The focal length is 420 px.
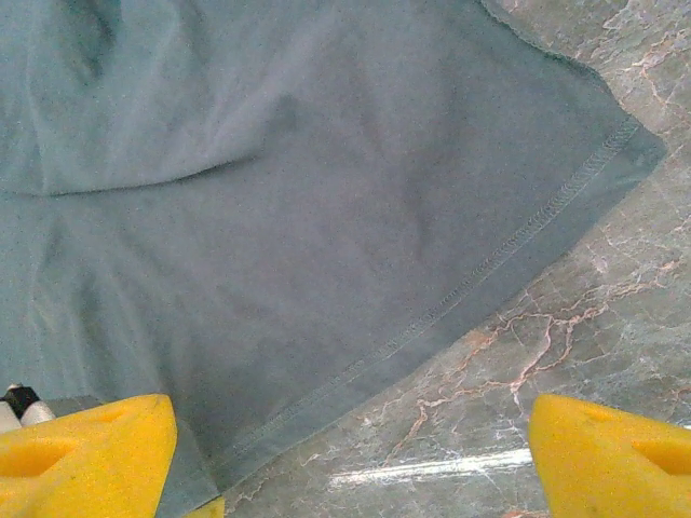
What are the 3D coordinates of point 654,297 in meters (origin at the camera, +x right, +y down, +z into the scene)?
(0.129, 0.018, 0.177)

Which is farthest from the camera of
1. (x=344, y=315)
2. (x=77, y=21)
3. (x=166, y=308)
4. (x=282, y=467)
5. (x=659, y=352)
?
(x=77, y=21)

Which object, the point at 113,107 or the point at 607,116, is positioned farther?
the point at 113,107

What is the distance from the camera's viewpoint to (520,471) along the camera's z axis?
0.202 meters

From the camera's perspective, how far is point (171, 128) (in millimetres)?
278

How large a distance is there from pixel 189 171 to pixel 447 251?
17.4 centimetres

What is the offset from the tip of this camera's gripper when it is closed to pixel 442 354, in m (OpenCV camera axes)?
(0.046, 0.015, 0.121)

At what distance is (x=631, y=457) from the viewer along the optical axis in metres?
0.065

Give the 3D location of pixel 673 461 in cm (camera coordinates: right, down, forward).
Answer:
(5.5, 3.5, 7.1)

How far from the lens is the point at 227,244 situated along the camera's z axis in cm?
26.5

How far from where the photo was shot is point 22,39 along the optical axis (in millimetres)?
335

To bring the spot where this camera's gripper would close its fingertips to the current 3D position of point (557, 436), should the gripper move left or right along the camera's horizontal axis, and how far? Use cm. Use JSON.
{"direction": "right", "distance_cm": 4.0}

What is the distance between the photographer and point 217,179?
0.870ft

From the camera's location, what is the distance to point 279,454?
25.8 cm

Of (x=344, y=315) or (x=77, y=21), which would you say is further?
(x=77, y=21)

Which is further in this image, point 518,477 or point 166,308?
point 166,308

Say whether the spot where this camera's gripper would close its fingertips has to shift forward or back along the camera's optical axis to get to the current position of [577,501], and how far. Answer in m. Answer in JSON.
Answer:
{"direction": "back", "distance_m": 0.018}

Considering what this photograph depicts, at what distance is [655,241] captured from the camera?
0.576 feet

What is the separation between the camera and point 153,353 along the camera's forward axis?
29.5 centimetres

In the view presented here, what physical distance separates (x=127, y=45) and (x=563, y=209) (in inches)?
11.69

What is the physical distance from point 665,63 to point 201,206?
0.251 m

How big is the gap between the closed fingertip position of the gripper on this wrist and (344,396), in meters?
0.150

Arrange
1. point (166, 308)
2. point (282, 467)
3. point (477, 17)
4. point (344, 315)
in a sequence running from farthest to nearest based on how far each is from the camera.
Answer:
point (166, 308) > point (282, 467) > point (344, 315) > point (477, 17)

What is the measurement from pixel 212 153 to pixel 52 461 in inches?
8.67

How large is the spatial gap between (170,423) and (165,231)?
21.7 cm

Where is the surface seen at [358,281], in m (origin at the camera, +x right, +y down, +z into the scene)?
(0.005, 0.014, 0.230)

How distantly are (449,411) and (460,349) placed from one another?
3.3cm
